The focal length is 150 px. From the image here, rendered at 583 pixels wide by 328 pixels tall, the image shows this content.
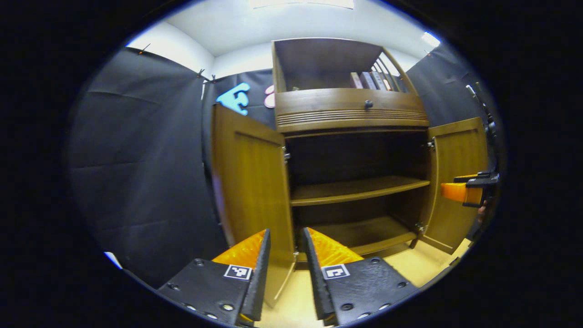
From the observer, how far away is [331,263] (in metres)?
0.07

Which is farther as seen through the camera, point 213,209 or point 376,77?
point 213,209

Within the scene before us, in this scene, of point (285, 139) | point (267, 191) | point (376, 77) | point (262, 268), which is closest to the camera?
point (262, 268)

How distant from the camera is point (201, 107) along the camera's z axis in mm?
764

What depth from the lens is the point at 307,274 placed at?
420 millimetres

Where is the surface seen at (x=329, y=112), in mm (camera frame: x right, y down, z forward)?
(109, -167, 370)

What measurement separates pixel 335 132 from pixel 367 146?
0.42m

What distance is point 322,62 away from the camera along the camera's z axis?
0.62 meters

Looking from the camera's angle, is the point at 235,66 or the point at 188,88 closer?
the point at 188,88

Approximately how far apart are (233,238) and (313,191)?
411mm

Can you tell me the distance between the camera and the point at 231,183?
15.7 cm

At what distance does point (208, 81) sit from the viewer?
0.86 metres

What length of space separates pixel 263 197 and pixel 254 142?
109mm

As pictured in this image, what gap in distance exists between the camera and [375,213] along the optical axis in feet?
2.28

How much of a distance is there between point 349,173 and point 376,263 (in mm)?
701

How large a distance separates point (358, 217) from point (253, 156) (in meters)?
0.73

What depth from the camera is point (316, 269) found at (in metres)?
0.06

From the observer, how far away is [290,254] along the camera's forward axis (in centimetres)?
38.3

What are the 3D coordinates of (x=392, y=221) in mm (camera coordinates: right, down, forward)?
(537, 336, 579)

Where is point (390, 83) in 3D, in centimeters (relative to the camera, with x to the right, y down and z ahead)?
(51.6, -48.7, 50.5)

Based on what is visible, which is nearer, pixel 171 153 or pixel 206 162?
pixel 171 153

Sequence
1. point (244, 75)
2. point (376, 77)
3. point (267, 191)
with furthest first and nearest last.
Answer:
point (244, 75) → point (376, 77) → point (267, 191)

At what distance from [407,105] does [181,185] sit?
106.7cm
